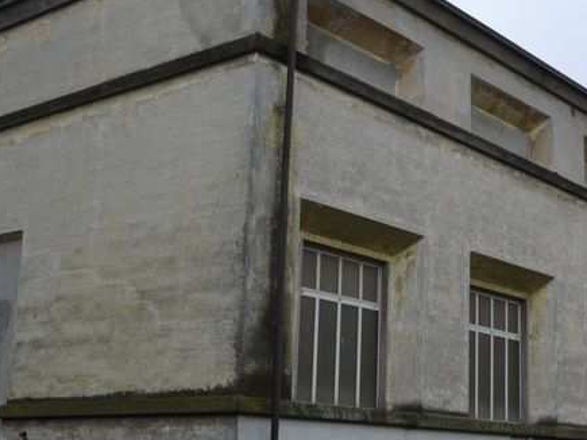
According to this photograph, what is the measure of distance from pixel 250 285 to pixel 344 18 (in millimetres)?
4769

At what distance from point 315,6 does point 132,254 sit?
14.2 feet

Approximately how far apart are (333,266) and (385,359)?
1552 mm

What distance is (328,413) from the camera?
44.0 ft

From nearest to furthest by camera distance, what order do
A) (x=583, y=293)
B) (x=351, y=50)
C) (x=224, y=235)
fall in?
(x=224, y=235) → (x=351, y=50) → (x=583, y=293)

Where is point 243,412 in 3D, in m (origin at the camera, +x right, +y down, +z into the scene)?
(-0.56, 2.21, 12.32)

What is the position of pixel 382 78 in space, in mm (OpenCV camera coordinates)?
(1371, -2165, 16297)

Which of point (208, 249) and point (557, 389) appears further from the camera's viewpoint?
point (557, 389)

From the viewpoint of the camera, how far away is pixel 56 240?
15605 millimetres

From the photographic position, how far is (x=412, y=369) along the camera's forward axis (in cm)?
1523

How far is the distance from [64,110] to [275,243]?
181 inches

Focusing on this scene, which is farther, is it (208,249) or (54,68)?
(54,68)

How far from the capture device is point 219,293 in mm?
13054

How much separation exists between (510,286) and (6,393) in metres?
8.35

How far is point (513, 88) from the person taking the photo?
18.5 m

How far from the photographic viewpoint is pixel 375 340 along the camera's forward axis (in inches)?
606

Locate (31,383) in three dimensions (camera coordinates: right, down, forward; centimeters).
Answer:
(-364, 230, 1534)

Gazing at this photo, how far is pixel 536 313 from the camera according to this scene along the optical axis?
1841cm

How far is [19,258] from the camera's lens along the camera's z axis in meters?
16.4

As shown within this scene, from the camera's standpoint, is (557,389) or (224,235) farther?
(557,389)

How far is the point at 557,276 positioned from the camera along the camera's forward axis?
61.0 ft

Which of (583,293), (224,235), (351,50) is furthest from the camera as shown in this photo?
(583,293)

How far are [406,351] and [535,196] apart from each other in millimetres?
4610
